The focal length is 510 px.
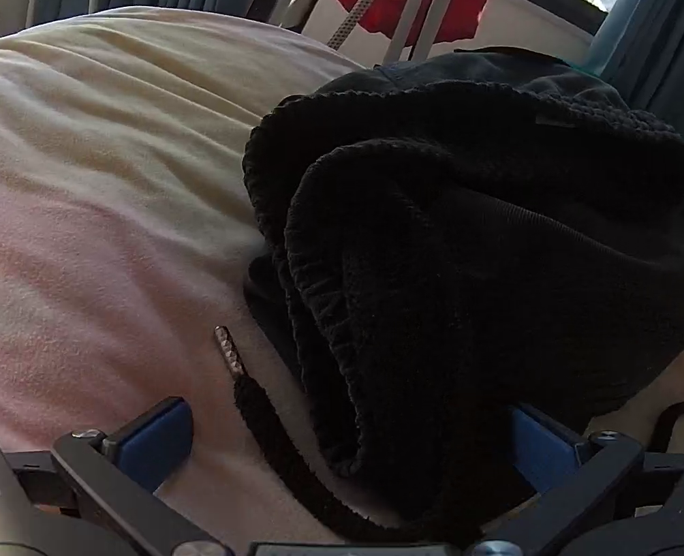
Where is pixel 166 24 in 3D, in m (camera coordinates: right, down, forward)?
(-0.154, -0.222, 0.388)

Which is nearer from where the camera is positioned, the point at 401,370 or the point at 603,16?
the point at 401,370

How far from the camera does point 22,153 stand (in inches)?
8.57

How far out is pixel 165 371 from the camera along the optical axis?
0.527 ft

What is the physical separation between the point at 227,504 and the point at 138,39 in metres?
0.35

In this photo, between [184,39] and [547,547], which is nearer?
[547,547]

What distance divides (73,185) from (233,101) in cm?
14.2

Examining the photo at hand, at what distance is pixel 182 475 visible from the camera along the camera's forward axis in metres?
0.14

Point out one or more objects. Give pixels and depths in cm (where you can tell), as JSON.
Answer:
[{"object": "crumpled black garment", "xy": [495, 246]}, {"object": "pastel bed", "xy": [59, 192], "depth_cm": 20.7}]

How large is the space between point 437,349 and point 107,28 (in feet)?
1.23

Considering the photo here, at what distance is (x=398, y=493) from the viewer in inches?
6.30

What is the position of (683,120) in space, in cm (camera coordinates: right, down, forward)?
(111.1, -52.0, 133.5)

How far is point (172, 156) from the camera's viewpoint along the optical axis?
25.9 cm

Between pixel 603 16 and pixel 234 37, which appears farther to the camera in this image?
pixel 603 16

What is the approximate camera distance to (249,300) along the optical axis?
0.20 meters

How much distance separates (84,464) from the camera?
8.3cm

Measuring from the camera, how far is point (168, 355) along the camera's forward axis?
0.17 metres

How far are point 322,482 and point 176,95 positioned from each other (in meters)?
0.26
